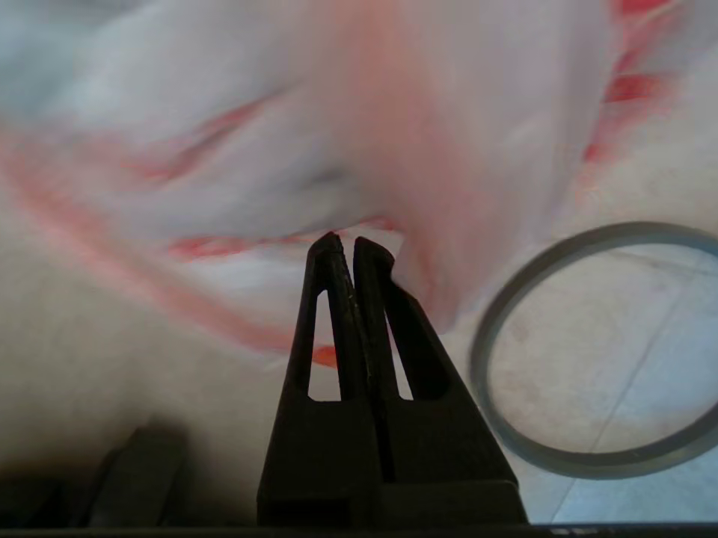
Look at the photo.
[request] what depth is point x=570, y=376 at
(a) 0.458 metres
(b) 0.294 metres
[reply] a
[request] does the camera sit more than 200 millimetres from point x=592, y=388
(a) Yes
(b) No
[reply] a
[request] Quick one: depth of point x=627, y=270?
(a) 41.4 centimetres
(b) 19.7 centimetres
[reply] a
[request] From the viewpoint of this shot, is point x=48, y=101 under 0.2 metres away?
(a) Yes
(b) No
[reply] b
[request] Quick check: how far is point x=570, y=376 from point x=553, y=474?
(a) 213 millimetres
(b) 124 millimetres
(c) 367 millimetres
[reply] b
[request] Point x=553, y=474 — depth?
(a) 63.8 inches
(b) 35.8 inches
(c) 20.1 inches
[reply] c
